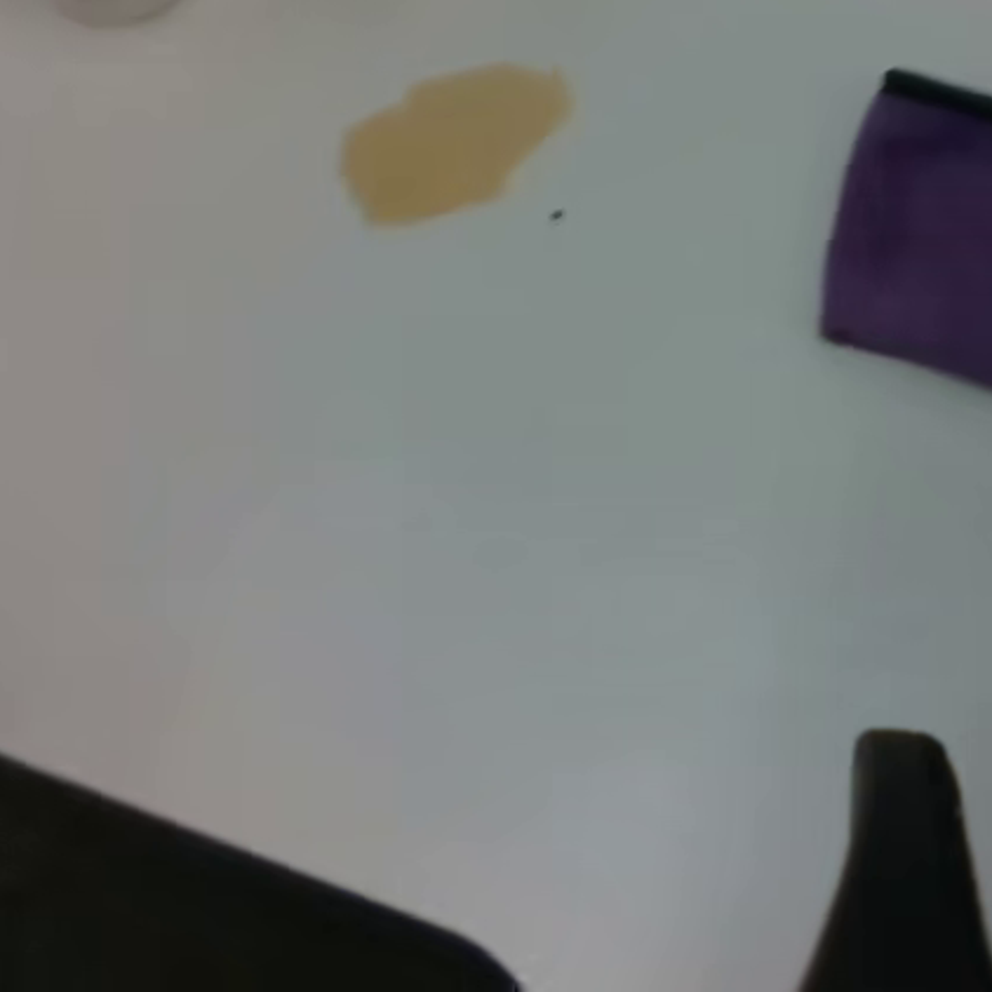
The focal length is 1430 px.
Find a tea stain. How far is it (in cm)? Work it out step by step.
Pixel: (452, 142)
Edge pixels: (342, 175), (571, 106)
Size in the image = √((571 − 342)² + (175 − 106)²) = 239 px
Actual size ≈ 8.8 cm
Distance from the camera = focal length × actual size / size in the image = 1430 × 8.8 / 239 = 52.7 cm
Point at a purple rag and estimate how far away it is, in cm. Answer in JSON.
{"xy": [986, 252], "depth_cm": 50.4}
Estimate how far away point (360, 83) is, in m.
0.539
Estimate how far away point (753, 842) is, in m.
0.433
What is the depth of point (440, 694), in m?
0.448
